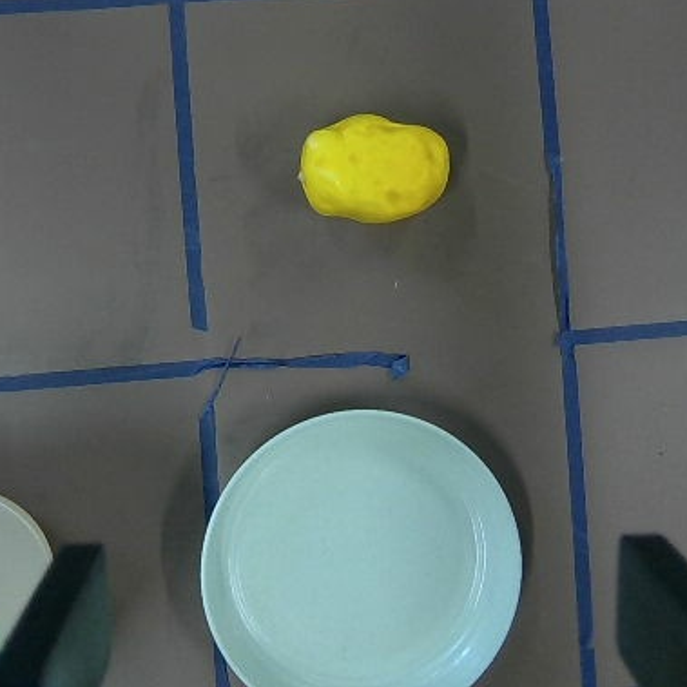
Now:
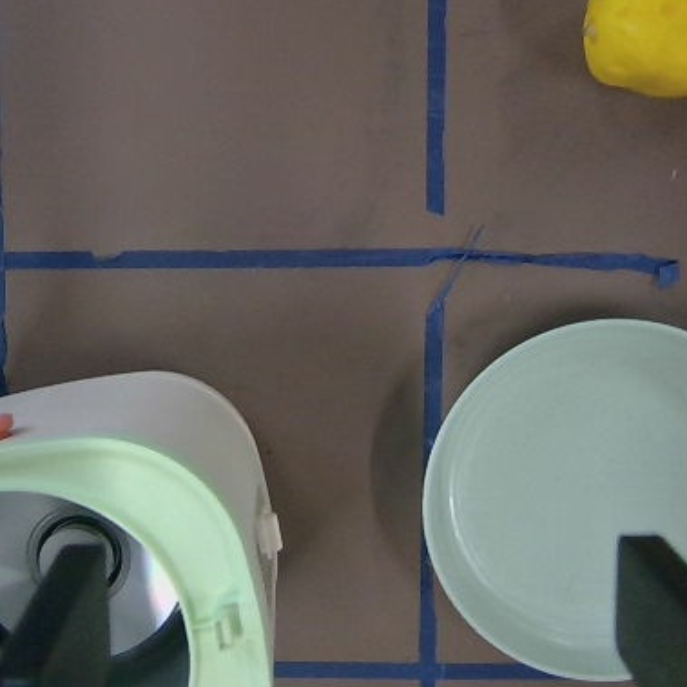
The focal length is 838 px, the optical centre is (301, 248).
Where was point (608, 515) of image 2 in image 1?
[370, 581]
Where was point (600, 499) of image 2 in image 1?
[361, 567]
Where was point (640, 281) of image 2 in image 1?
[378, 374]
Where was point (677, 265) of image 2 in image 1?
[406, 359]
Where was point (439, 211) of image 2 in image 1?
[203, 327]
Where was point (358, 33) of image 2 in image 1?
[122, 183]
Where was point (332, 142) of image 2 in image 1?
[107, 275]
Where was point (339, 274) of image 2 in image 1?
[121, 389]
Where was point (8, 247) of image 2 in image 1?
out of view
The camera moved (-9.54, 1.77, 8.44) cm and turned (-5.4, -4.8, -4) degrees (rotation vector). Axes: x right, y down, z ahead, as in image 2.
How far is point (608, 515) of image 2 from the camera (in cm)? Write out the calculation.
In image 1: (370, 581)
Lens distortion: small
Without the rotation = (370, 581) rotated by (5.4, 4.8, 4) degrees = (418, 501)
Parallax in x = 418 - 608 = -190 px
Pixels from centre = 418 - 301 = 117 px
Depth = (focal length · move right - pixels from centre · move ahead) / parallax = (838 · (-9.54) - 117 · 8.44) / (-190) = (-7994.52 - 987.48) / (-190) = -8982 / (-190) = 47.3 cm
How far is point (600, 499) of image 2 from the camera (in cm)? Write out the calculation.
In image 1: (361, 567)
Lens distortion: small
Without the rotation = (361, 567) rotated by (5.4, 4.8, 4) degrees = (410, 487)
Parallax in x = 410 - 600 = -190 px
Pixels from centre = 410 - 301 = 109 px
Depth = (focal length · move right - pixels from centre · move ahead) / parallax = (838 · (-9.54) - 109 · 8.44) / (-190) = (-7994.52 - 919.96) / (-190) = -8914.48 / (-190) = 46.9 cm
